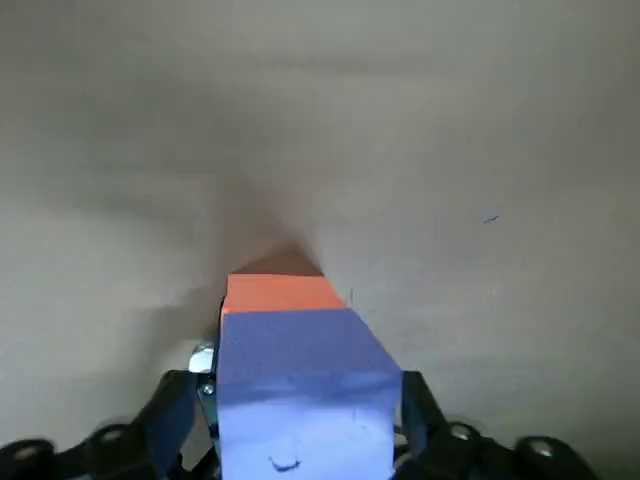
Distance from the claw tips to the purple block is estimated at 0.036 m.
